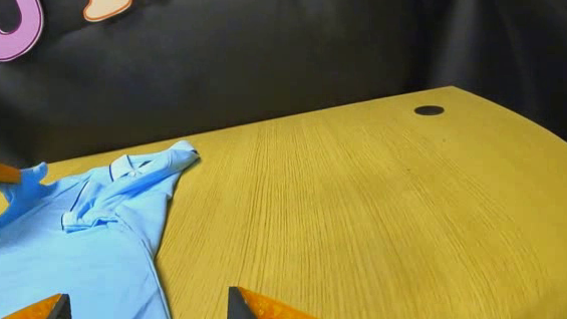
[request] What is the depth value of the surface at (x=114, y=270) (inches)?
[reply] 9.9 in.
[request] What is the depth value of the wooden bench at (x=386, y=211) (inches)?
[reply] 12.2 in.
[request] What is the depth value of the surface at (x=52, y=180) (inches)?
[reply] 21.5 in.
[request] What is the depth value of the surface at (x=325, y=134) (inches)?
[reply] 21.2 in.
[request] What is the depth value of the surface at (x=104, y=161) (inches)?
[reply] 24.6 in.
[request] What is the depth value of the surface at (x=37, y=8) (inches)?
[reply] 19.8 in.
